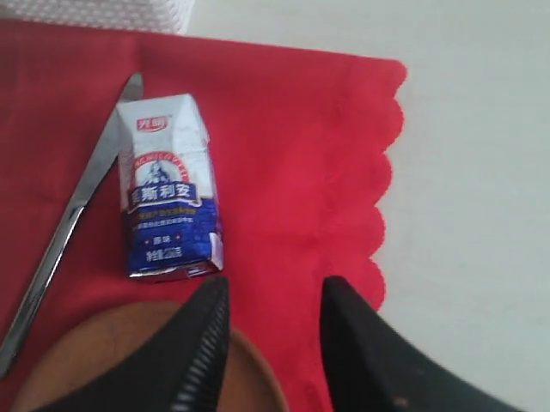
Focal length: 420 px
Move the jaws to point at the white lattice basket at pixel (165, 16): how far each way, in inches? Round it. Answer in a sentence. Answer: Along its own axes, the gripper should go toward the white lattice basket by 3 in left and 3 in up.
How far does the hand need to go straight ahead to be even with the white lattice basket, in inches? Round it. Answer in a sentence. Answer: Counting only the direction the gripper points, the white lattice basket is ahead of the jaw tips by 8 in.
